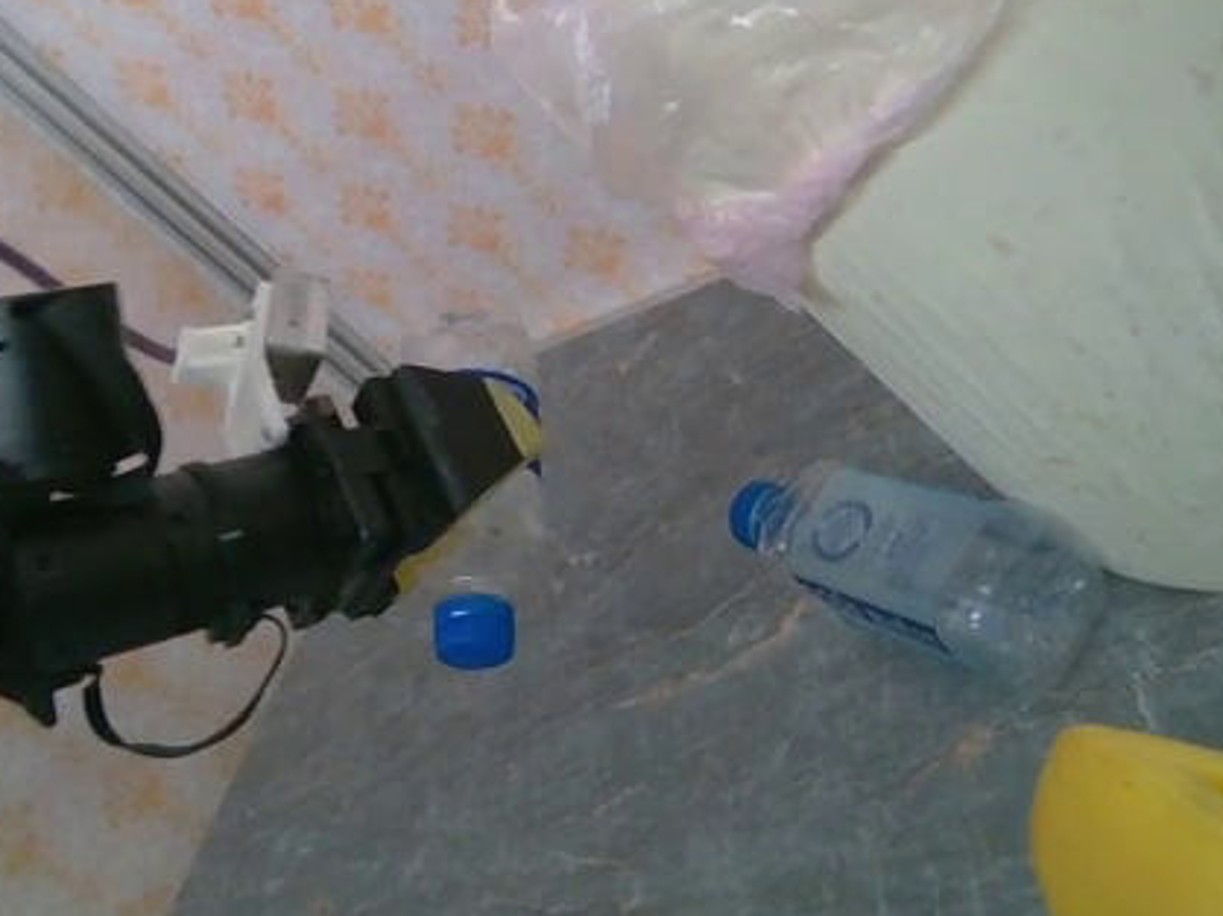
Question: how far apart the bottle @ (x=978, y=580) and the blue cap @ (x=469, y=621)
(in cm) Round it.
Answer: 18 centimetres

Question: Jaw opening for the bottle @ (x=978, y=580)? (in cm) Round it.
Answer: 6 centimetres

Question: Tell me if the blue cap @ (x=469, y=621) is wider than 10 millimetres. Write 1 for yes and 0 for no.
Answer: 1

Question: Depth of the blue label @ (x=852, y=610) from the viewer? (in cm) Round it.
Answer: 45 centimetres

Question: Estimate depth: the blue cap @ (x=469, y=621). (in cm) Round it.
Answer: 42 centimetres

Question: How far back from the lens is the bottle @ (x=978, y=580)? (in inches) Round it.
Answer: 16 inches

